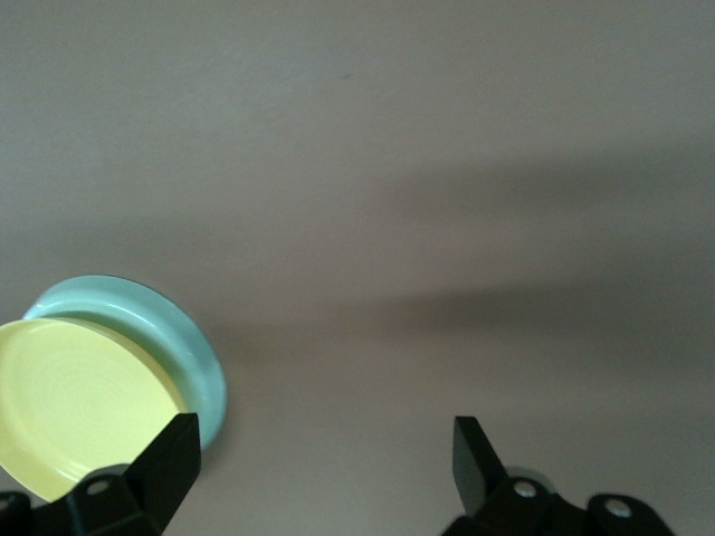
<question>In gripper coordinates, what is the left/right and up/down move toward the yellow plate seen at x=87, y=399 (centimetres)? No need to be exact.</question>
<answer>left by 21 centimetres / down by 6 centimetres</answer>
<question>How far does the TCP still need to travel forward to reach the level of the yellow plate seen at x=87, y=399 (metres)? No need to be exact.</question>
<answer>0.17 metres</answer>
